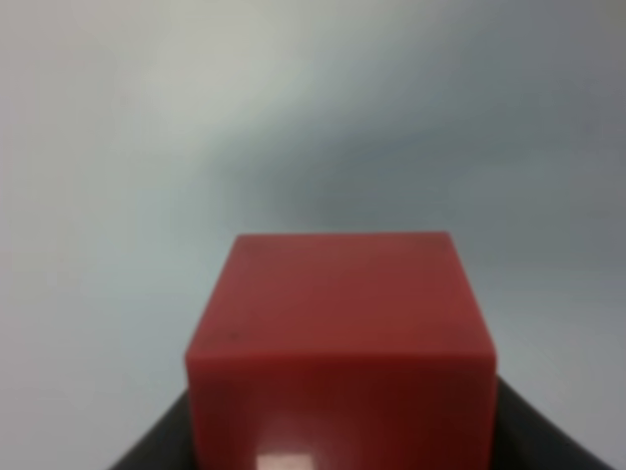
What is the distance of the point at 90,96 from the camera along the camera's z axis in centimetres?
16.2

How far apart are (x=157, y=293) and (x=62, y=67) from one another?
0.220 ft

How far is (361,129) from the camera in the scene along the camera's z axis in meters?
0.160

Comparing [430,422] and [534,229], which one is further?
[534,229]

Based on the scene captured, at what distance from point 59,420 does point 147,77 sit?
0.381ft

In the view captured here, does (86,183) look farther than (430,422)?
Yes

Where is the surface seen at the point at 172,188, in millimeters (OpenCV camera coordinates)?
(-39, -13, 170)

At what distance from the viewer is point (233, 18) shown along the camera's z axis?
0.153 metres

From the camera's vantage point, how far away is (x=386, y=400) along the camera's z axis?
0.272 ft

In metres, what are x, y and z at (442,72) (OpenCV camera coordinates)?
(0.032, -0.041, 0.154)

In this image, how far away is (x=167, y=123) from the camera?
0.164m

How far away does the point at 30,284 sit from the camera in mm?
184

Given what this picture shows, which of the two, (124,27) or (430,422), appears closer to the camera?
(430,422)

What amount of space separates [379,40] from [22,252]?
118mm

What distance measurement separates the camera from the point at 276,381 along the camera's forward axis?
81mm

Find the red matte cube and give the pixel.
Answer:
(340, 337)

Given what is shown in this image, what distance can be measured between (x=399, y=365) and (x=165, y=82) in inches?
4.30

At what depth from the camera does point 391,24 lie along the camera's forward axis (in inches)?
5.91
